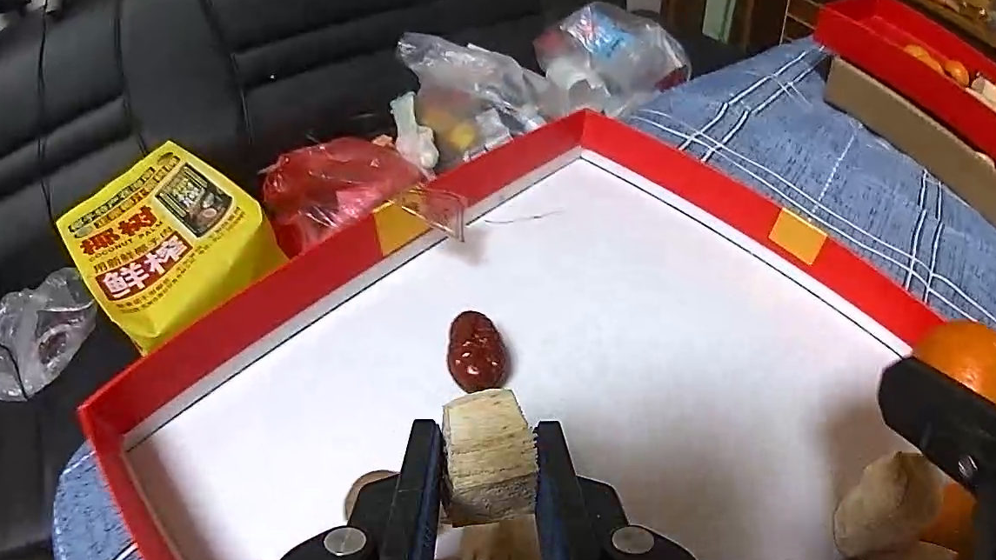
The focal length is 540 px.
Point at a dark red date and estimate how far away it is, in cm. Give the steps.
Location: (477, 351)
Edges: (446, 356), (506, 344)
Apparent size = sqrt((506 - 446)**2 + (356 - 344)**2) = 61 px
Real size ~ 2.0 cm
Depth = focal length * real size / apparent size = 540 * 2.0 / 61 = 17.7 cm
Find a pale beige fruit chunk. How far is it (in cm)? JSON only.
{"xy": [485, 451], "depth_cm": 10.2}
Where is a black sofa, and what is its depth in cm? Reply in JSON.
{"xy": [298, 34], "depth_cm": 82.4}
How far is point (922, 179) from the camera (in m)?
0.29
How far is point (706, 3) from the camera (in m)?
1.17
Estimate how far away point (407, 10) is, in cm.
89.3
